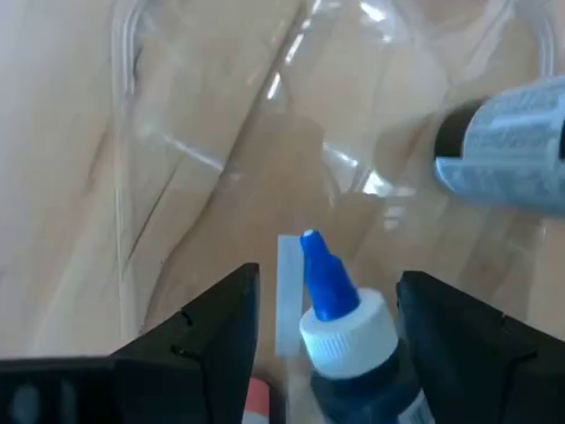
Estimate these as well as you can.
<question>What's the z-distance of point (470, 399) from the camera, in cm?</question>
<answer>6.9 cm</answer>
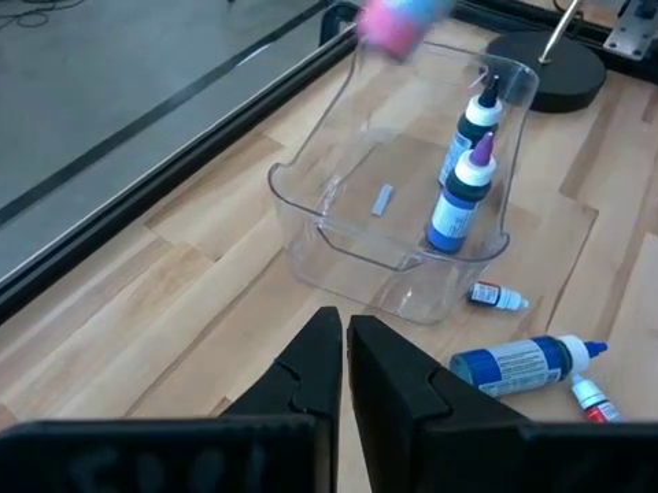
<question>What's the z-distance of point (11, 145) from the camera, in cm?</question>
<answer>170.2 cm</answer>
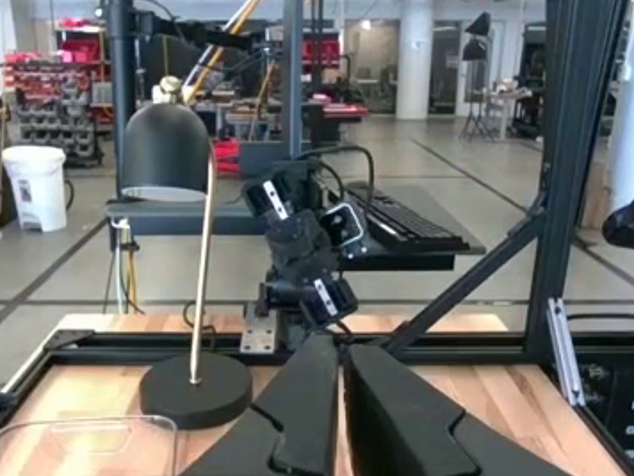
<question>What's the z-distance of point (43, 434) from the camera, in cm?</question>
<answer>66.2 cm</answer>
